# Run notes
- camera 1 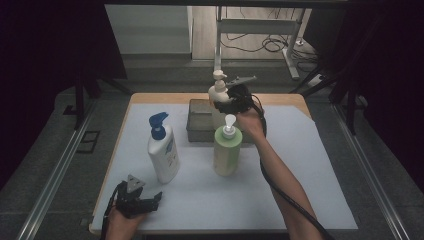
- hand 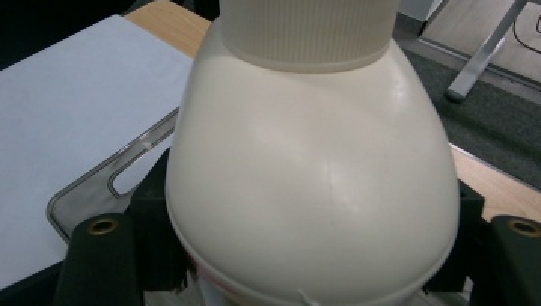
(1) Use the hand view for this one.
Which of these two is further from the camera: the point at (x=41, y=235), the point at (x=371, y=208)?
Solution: I think the point at (x=41, y=235).
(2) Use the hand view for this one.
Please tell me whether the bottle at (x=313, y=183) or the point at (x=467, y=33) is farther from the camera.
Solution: The point at (x=467, y=33) is the farther one.
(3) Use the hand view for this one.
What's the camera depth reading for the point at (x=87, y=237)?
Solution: About 64 millimeters.
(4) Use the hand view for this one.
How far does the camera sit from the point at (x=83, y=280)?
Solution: 54 millimeters or so.
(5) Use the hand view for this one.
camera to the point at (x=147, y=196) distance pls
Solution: 73 millimeters or so.
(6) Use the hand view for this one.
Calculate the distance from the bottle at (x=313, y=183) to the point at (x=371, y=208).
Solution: roughly 11 millimeters
